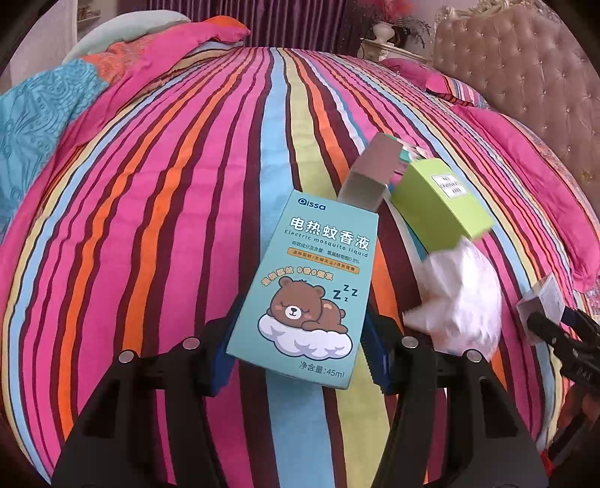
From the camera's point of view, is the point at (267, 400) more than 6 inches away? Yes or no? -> no
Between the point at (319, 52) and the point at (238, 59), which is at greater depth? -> point at (319, 52)
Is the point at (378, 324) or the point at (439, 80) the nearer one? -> point at (378, 324)
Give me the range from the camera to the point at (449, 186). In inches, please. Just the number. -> 6.4
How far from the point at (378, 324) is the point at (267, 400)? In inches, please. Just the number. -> 2.9
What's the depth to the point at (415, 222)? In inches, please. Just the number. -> 7.3
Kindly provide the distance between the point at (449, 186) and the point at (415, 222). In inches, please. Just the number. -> 1.8
